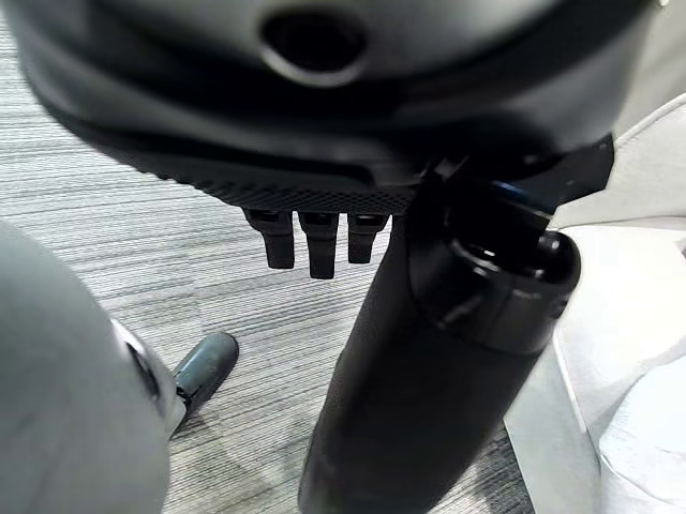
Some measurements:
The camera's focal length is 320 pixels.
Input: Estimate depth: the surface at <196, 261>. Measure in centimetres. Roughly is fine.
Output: about 59 centimetres
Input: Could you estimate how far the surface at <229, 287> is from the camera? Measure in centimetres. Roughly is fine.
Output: about 59 centimetres
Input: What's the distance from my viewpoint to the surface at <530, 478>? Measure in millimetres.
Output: about 466 millimetres
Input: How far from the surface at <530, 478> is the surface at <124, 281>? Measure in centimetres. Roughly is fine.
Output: about 70 centimetres
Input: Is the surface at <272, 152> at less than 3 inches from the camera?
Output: yep
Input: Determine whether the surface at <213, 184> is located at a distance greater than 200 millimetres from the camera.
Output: nope
